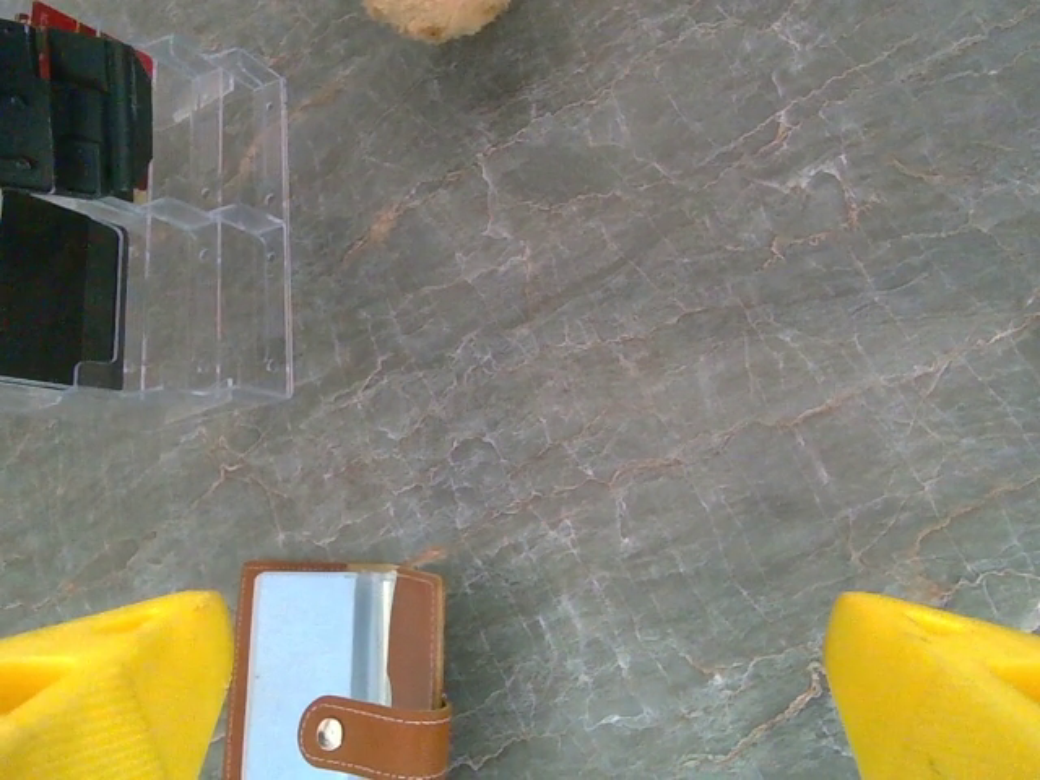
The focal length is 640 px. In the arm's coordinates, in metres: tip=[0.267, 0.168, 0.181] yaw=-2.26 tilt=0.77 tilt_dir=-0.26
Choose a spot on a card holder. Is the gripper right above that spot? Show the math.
Card holder: at (395, 740)
Spot straight below the gripper: (690, 568)
Offset right in the picture ≈ -0.082 m
Offset up in the picture ≈ -0.050 m
Picture right, in the arm's axes = (cos(yaw), sin(yaw)) = (cos(-2.26), sin(-2.26)) = (-0.636, -0.772)
Picture up, in the arm's axes = (-sin(yaw), cos(yaw)) = (0.772, -0.636)
Move = offset right × picture right + offset up × picture up = -0.082 × (-0.636, -0.772) + (-0.050) × (0.772, -0.636) = (0.014, 0.095) m
Target = tip + move = (0.267, 0.168) + (0.014, 0.095) = (0.281, 0.263) m
Length of the move = √(0.014² + 0.095²) = 0.096 m
Lined up (within 0.02 m)? 0.096 ≥ 0.02, so no
